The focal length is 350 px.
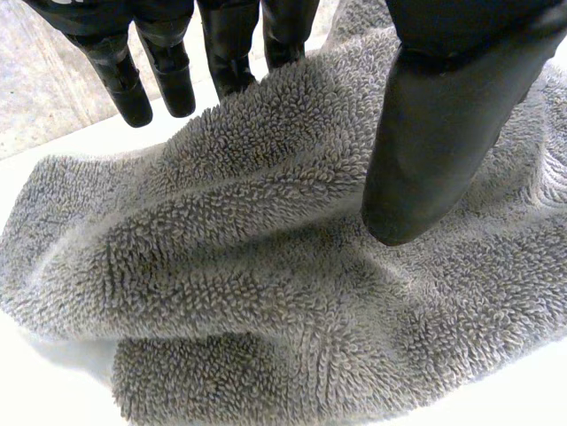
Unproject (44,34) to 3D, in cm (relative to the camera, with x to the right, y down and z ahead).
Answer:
(-38.1, -28.9, 54.9)

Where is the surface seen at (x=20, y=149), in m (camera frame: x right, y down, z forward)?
(-0.434, -0.109, 0.568)

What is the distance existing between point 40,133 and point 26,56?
0.389 feet

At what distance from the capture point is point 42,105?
0.572 m

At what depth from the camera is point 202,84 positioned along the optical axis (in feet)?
2.358

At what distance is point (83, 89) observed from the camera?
1.986ft

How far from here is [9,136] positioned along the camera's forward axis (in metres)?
0.554

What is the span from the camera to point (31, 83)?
55.5 cm

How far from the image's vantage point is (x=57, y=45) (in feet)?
1.847

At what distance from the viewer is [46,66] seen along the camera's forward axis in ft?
1.842

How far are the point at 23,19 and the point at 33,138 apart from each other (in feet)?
0.589

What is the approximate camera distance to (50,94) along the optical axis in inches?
22.66

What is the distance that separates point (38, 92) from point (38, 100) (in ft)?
0.041

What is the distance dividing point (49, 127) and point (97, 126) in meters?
0.073

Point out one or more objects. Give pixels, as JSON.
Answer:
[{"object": "towel", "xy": [266, 267]}]
